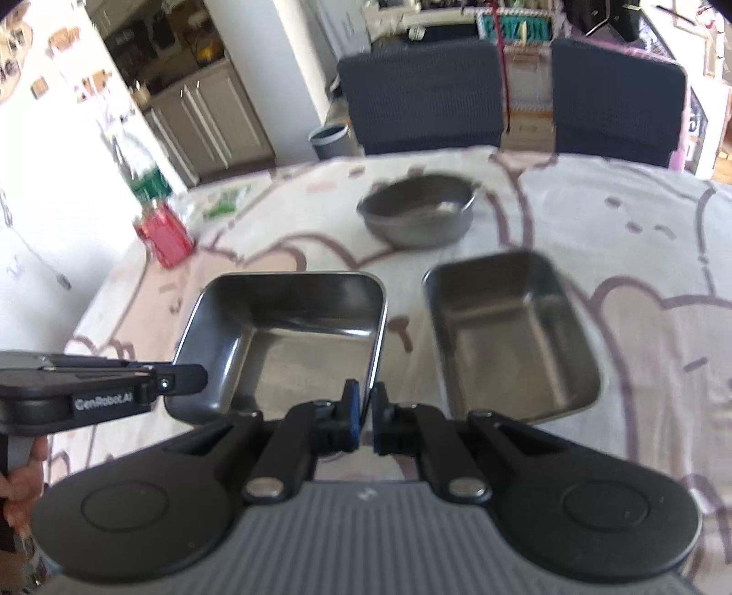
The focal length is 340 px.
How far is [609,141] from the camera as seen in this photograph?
65.5cm

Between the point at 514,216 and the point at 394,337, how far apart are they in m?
0.192

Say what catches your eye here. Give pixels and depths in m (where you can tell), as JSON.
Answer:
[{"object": "square steel tray", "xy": [283, 338], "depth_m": 0.207}, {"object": "grey bin", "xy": [329, 139], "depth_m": 1.780}, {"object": "round steel bowl", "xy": [418, 215]}, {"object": "longer steel tray", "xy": [508, 334], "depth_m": 0.257}, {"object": "red can", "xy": [164, 233], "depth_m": 0.415}]

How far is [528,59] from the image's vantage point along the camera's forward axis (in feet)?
4.092

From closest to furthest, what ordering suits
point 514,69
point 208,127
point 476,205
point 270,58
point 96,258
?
point 476,205
point 96,258
point 514,69
point 270,58
point 208,127

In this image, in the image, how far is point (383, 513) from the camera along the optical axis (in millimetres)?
51

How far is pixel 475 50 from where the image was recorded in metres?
0.569

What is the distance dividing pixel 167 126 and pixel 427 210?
2.759 meters

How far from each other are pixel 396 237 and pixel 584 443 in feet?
0.823

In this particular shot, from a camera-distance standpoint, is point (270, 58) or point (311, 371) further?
point (270, 58)

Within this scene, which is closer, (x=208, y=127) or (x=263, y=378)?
(x=263, y=378)

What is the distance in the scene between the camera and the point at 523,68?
130.1cm

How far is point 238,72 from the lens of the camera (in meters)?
1.666

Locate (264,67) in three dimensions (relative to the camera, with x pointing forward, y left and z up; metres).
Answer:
(1.620, 0.613, 1.484)

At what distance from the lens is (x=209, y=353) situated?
197 mm

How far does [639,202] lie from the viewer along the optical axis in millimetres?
299

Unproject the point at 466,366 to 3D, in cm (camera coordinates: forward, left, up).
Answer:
(25.3, -7.9, -4.3)

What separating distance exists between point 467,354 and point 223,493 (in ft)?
0.760
